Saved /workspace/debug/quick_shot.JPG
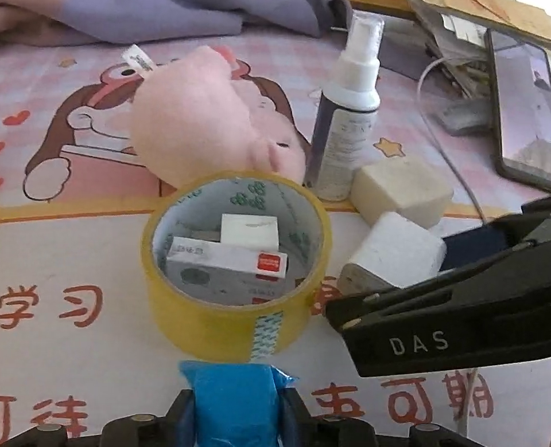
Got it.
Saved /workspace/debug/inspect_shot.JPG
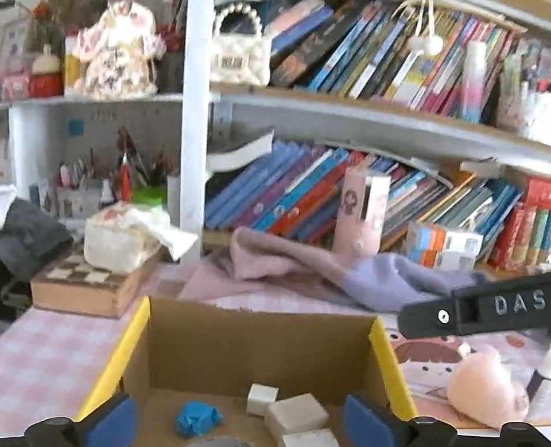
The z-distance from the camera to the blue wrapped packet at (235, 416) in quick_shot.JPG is 12.5 cm.
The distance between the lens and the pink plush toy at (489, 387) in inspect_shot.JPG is 40.9 cm.
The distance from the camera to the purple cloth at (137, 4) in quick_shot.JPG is 39.4 cm.
